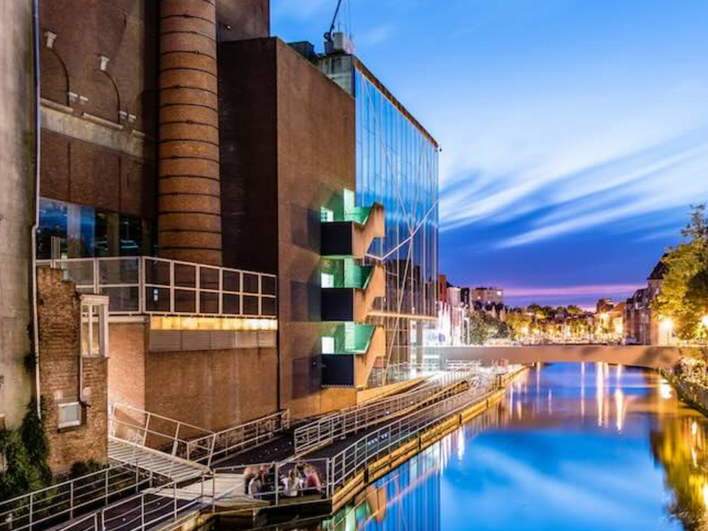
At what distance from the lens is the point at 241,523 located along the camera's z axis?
66.6ft

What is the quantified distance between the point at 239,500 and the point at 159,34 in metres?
15.1

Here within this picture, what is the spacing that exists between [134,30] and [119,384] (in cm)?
1111

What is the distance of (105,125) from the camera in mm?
25401

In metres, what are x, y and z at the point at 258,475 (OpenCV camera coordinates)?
(-2.24, 5.02, 21.24)

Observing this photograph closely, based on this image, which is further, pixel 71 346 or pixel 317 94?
pixel 317 94

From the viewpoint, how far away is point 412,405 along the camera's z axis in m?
41.6

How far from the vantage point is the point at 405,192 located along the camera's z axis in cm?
4344

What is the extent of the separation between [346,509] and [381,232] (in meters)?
15.0

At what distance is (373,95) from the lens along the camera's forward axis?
3901cm

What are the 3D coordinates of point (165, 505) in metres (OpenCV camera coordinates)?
(-3.98, 5.10, 19.13)

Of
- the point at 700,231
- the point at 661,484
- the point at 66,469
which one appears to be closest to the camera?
the point at 66,469

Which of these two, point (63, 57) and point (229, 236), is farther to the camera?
point (229, 236)

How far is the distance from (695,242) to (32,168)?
126 feet

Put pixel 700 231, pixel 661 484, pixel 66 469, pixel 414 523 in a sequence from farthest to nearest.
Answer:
pixel 700 231 > pixel 661 484 > pixel 414 523 > pixel 66 469

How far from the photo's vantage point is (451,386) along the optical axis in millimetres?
52860

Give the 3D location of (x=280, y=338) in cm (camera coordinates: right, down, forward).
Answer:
(-244, 245, 2952)

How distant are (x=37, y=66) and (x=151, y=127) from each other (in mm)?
9340

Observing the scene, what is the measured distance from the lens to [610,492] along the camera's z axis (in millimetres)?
27490

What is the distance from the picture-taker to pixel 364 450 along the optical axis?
27.0 meters

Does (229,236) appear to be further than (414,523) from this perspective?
Yes

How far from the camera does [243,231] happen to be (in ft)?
96.2

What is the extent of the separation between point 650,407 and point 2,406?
146ft
